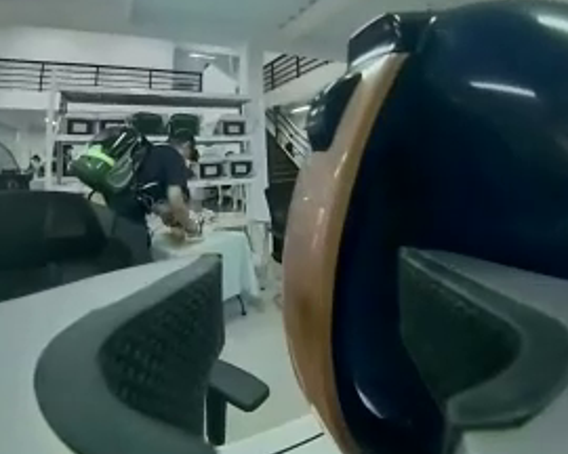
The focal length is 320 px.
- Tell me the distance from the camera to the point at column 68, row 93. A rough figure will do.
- ~246 centimetres.
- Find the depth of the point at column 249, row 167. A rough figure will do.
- ~326 centimetres.
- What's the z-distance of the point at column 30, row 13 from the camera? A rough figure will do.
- ~220 centimetres.
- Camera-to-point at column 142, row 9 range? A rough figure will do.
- ~266 centimetres.
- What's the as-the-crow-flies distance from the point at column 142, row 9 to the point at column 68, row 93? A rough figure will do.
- ~119 centimetres.
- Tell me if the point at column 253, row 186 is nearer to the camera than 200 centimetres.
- No.
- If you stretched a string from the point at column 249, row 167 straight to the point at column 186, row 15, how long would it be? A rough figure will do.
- ~187 centimetres.
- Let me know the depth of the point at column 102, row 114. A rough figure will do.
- ~255 centimetres.
